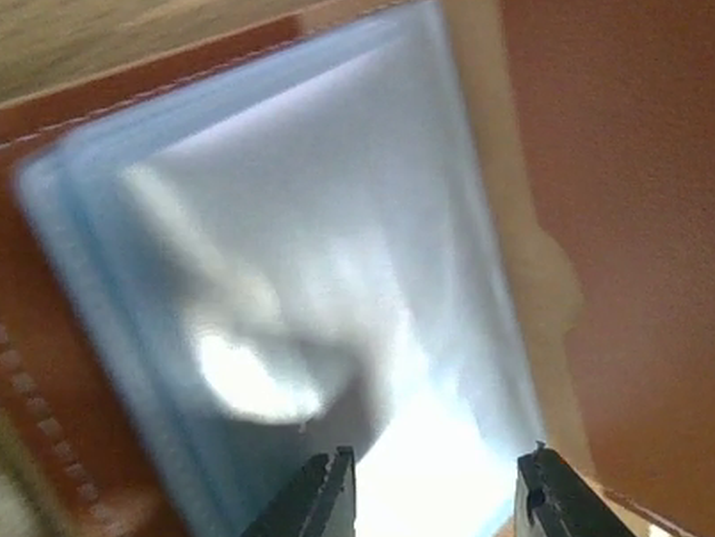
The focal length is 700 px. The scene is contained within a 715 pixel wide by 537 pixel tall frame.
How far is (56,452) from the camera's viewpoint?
0.271 ft

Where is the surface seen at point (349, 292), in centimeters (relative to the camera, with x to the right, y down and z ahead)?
(-0.1, 0.4, 10.6)

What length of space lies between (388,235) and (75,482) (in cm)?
5.4

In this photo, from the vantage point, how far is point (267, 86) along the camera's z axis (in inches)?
3.68

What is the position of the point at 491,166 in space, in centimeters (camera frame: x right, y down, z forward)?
(2.3, -1.8, 11.9)

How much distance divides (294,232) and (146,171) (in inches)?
0.89

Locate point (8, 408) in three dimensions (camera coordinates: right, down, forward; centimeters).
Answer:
(-3.8, 1.5, 8.0)

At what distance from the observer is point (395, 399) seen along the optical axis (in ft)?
0.378

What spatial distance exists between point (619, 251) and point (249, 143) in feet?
0.183

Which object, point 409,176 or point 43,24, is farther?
point 409,176

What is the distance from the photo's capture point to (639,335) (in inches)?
4.20

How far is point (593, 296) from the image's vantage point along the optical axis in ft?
0.367

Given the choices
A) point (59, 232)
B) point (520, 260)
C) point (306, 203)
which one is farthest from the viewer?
point (520, 260)

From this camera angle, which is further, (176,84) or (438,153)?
(438,153)

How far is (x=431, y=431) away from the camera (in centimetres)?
12.2

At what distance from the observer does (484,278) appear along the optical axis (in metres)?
0.127

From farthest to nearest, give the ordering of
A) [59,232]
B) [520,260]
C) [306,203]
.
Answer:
[520,260], [306,203], [59,232]

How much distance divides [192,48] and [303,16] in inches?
0.78

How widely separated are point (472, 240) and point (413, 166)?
20 mm

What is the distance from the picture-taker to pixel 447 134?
0.382ft

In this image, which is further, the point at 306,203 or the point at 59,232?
the point at 306,203

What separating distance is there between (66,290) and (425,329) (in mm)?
59

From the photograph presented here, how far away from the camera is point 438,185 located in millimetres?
117
